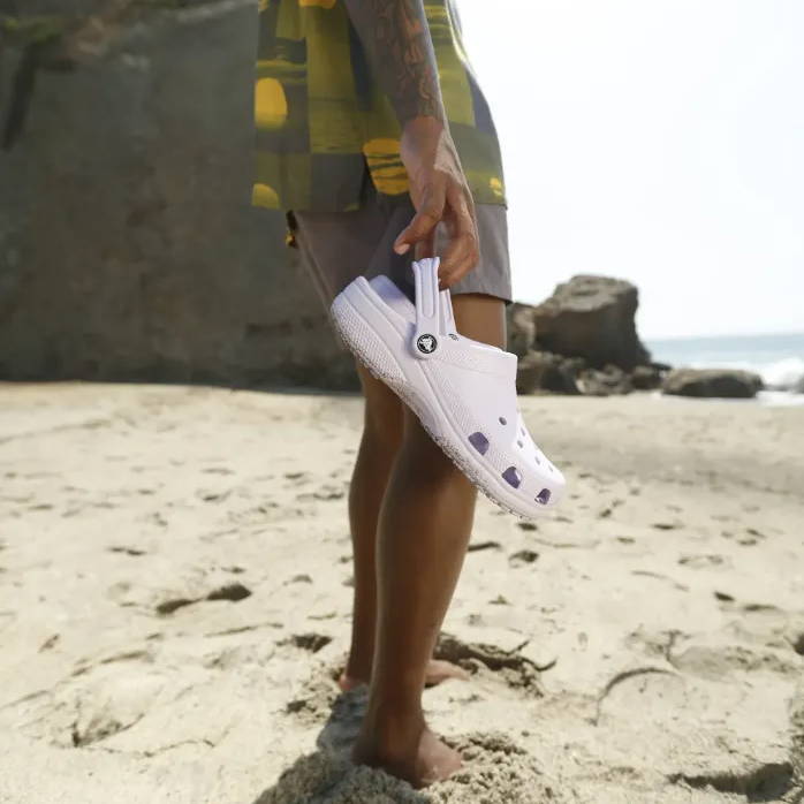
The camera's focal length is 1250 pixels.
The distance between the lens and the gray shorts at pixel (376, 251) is 141 cm.
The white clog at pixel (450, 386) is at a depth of 128 cm.
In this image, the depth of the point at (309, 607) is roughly 190 cm.
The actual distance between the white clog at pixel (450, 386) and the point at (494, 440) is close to 7 cm.
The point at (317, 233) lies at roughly 149 cm from the camera.
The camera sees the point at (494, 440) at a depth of 130 cm.
